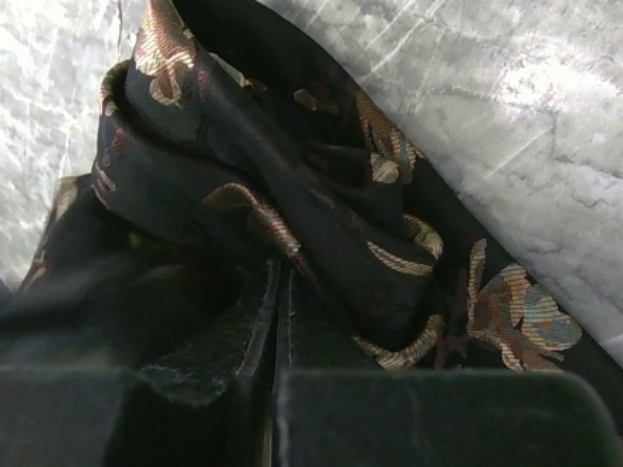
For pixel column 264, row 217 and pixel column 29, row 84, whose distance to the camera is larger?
Pixel column 29, row 84.

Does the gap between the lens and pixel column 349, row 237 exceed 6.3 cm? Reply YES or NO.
YES.

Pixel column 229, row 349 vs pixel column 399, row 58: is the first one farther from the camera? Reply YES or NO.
NO.

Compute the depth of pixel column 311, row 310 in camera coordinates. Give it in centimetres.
10.7 cm.

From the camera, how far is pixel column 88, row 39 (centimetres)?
19.4 cm.

